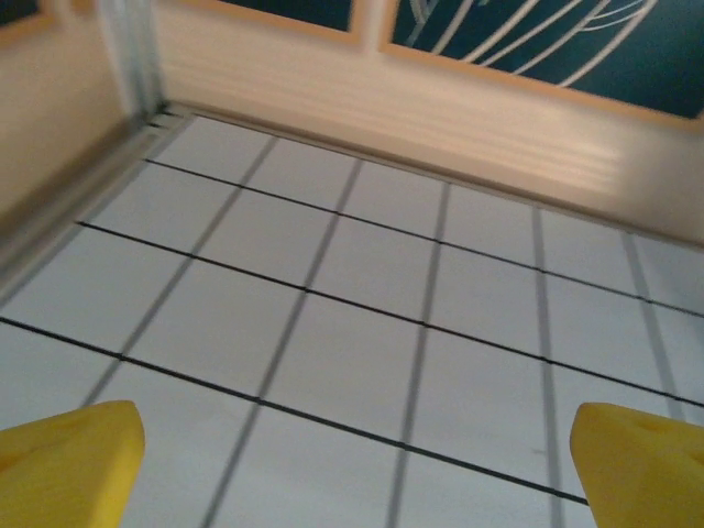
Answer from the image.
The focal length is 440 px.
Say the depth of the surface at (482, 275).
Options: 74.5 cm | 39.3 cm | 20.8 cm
39.3 cm
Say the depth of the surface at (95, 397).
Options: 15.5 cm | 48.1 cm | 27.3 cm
27.3 cm
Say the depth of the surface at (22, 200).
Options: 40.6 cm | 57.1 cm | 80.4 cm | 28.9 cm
40.6 cm
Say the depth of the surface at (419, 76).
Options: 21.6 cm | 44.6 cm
44.6 cm
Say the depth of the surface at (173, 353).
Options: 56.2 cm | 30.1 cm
30.1 cm
